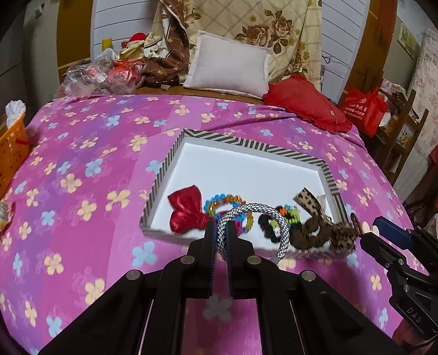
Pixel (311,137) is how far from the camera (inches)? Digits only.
20.0
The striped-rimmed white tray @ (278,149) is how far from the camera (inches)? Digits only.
13.9
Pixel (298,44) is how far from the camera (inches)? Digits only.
25.7
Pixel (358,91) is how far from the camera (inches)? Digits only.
33.7
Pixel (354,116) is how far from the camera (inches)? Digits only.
33.9
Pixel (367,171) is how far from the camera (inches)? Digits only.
17.6
